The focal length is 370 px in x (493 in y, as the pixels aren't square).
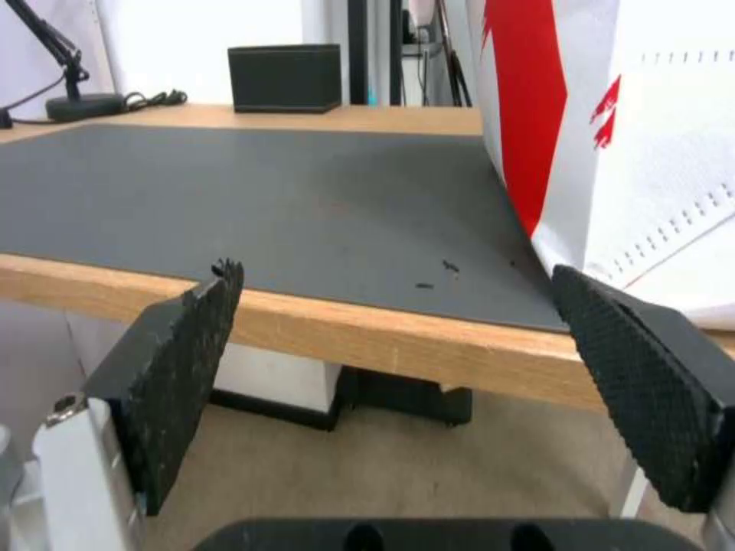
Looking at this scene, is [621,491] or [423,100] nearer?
[621,491]

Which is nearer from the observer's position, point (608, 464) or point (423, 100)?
point (608, 464)

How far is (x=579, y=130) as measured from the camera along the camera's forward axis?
190mm

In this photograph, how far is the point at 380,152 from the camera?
0.48 metres

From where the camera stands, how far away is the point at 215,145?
0.55 meters

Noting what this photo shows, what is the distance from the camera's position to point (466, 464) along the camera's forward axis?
107.2 centimetres

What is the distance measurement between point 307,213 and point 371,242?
7.7 centimetres

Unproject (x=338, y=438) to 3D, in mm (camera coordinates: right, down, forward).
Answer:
(-99, 388, 1158)

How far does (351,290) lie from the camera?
0.25 m

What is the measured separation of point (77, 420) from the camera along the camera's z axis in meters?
0.07

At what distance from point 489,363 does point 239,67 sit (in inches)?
28.49

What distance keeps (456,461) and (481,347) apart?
96.7 cm

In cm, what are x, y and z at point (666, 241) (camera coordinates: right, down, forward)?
(15.2, -1.2, 18.8)

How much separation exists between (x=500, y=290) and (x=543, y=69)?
10.1 centimetres

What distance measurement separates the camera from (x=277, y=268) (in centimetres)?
27.3

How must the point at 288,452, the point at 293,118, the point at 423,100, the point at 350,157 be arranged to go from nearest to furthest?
the point at 350,157, the point at 293,118, the point at 288,452, the point at 423,100

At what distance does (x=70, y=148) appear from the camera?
0.57 m

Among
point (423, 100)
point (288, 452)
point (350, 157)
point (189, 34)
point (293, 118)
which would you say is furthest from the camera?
point (423, 100)

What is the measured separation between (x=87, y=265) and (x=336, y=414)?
999 mm

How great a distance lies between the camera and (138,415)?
76mm

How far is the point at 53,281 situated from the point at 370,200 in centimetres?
26.7

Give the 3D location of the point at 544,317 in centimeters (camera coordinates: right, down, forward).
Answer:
(10.4, 1.9, 21.9)
